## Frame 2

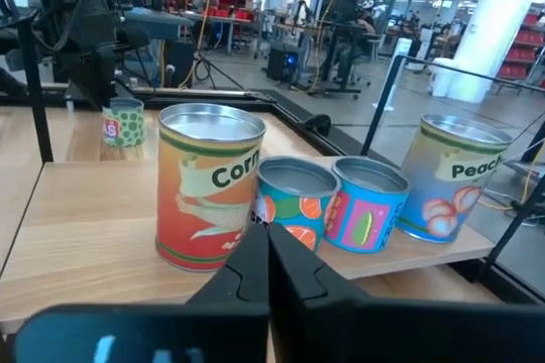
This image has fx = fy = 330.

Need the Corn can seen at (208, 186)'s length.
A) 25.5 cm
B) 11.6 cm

B)

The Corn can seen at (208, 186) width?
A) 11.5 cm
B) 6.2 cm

B)

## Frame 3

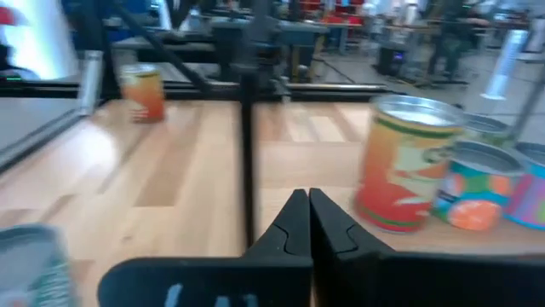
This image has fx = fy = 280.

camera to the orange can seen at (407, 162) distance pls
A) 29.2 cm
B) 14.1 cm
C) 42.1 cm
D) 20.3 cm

D)

